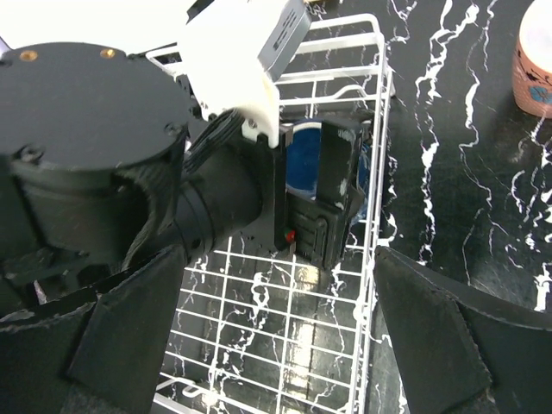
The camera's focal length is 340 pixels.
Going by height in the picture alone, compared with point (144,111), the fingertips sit lower.
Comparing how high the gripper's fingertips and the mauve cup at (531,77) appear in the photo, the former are lower.
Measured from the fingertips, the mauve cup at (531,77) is 0.255 m away.
